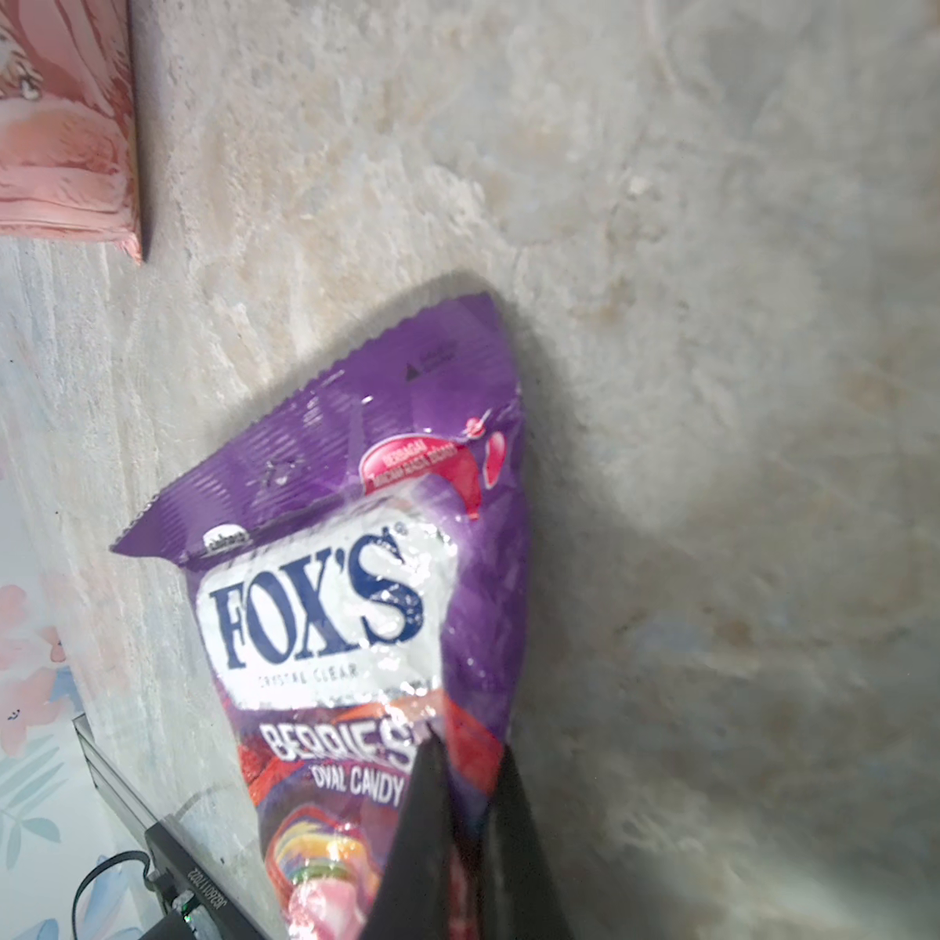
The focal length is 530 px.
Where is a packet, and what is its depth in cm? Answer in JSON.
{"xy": [341, 533], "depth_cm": 10.6}
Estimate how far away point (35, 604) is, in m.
0.514
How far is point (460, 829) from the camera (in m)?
0.072
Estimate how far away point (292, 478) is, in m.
0.121
